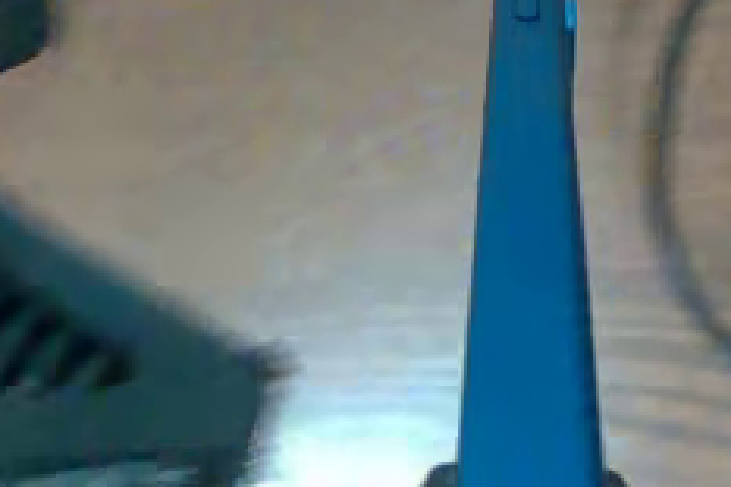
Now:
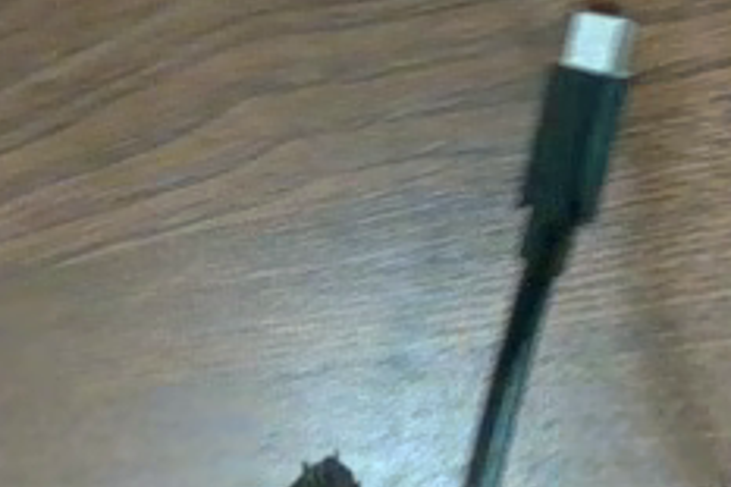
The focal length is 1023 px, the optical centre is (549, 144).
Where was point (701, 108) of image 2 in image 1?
out of view
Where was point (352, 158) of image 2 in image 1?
out of view
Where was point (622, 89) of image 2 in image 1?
out of view
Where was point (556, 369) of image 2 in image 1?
out of view
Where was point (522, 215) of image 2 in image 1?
out of view
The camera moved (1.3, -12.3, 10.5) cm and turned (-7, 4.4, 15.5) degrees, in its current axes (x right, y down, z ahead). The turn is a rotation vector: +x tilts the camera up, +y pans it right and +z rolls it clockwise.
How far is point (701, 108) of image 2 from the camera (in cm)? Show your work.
In image 1: out of view, so can't triangulate
Depth ≈ 12.7 cm
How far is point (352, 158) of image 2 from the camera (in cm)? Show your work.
In image 1: out of view, so can't triangulate
Depth ≈ 15.0 cm
